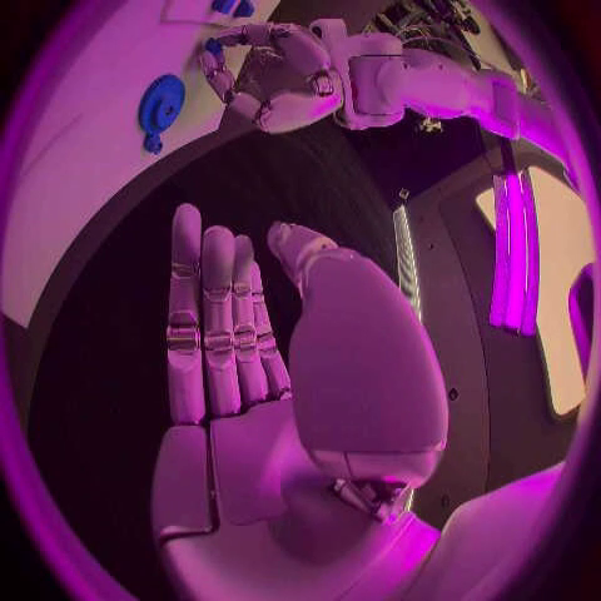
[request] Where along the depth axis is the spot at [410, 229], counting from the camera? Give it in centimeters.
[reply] about 195.6 centimeters
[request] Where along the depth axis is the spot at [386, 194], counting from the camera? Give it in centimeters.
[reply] about 221.3 centimeters
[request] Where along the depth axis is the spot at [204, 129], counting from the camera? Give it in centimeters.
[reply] about 21.2 centimeters
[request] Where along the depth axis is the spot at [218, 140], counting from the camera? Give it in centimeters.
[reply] about 27.9 centimeters
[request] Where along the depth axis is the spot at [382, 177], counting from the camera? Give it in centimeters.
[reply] about 206.5 centimeters
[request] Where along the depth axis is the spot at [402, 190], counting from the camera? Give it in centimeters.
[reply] about 205.8 centimeters
